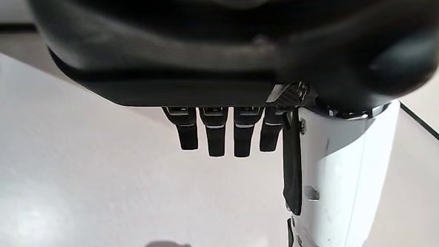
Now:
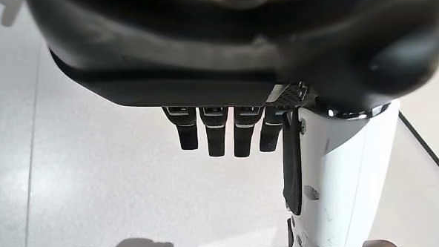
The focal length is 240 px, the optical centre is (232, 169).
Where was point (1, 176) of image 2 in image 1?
out of view
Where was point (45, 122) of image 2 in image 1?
[17, 211]
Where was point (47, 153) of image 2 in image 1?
[27, 246]
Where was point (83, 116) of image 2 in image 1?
[55, 192]
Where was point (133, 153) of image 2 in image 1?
[117, 216]
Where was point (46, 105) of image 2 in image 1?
[13, 191]
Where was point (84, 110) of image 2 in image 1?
[54, 184]
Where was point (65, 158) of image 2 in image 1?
[47, 244]
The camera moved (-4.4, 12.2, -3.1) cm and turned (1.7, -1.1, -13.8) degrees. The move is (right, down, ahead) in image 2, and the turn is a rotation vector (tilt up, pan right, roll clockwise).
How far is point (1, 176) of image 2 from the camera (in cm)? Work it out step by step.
In image 1: out of view, so can't triangulate
Estimated depth ~ 55.8 cm
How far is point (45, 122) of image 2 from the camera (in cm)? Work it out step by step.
In image 1: (17, 211)
Lens distortion: small
With the camera's turn undone = (17, 211) rotated by (-1.7, 1.1, 13.8) degrees = (20, 166)
Shift in y = 166 - 122 = 44 px
Pixels from centre = 166 - 169 = -3 px
Depth = (focal length * move down - pixels from centre * move ahead) / shift = (240 * 12.2 - (-3) * (-3.1)) / 44 = (2928 - 9.3) / 44 = 2918.7 / 44 = 66.3 cm
